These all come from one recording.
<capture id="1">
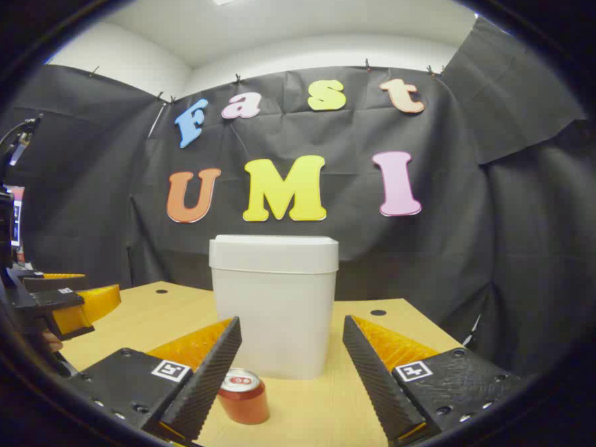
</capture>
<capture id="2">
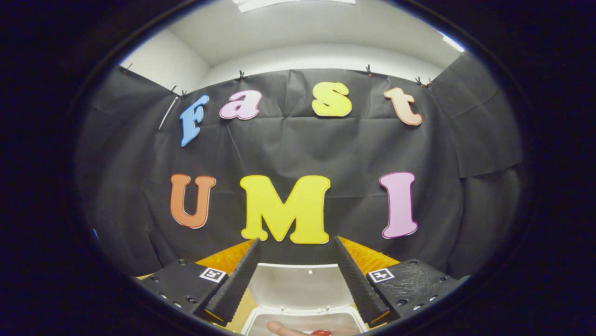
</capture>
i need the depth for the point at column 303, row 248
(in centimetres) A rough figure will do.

Close to 51cm.

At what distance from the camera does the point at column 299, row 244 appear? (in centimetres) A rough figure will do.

52cm from the camera.

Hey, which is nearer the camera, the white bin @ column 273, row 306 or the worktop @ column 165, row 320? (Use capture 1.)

The white bin is closer.

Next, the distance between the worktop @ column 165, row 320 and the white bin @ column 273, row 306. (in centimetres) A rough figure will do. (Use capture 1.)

46cm or so.

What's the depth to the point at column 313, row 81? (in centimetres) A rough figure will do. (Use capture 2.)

65cm.

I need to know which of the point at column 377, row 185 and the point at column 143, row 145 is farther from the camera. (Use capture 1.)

The point at column 143, row 145 is farther.

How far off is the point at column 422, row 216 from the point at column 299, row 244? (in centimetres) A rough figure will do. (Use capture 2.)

Best guess: 54cm.

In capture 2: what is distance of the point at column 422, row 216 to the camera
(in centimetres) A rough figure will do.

That's 45cm.

